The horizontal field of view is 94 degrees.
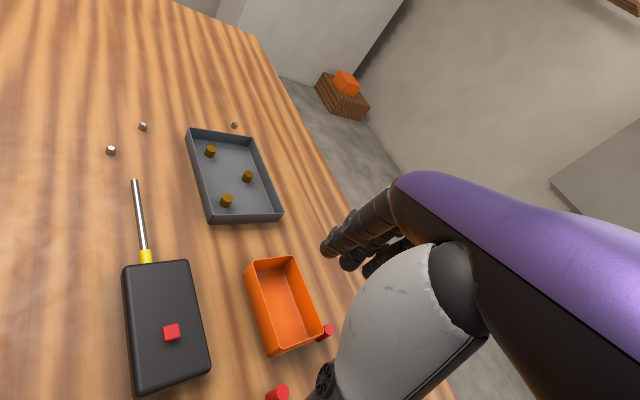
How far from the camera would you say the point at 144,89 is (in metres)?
0.70

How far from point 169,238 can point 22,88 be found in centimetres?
38.4

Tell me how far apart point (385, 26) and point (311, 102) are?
1.12 meters

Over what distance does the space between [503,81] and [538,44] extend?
330 mm

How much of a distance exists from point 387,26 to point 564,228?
13.006 feet

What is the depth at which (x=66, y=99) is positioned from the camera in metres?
0.57

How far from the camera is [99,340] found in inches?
14.69

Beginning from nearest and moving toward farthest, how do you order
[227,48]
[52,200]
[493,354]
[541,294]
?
[541,294] → [52,200] → [227,48] → [493,354]

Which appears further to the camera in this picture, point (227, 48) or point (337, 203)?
point (227, 48)

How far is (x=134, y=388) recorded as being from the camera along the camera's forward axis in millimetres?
343

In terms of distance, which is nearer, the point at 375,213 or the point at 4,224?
the point at 375,213

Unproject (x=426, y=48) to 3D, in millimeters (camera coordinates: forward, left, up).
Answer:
(3068, -1099, 1563)

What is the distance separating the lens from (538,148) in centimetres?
234.7

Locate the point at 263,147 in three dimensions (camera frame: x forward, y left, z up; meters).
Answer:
(0.812, 0.154, 0.143)

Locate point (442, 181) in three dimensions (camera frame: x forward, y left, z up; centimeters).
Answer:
(16.2, -6.7, 1.0)

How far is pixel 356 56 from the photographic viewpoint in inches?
130.04

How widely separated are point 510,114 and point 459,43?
2.869ft

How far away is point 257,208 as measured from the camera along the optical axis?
0.66m

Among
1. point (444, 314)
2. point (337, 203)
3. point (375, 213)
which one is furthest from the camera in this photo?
point (337, 203)

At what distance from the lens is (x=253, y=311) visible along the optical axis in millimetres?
498

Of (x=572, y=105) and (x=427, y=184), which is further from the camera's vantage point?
(x=572, y=105)

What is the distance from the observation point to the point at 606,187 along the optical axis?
1997mm

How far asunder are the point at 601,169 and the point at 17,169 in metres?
2.84
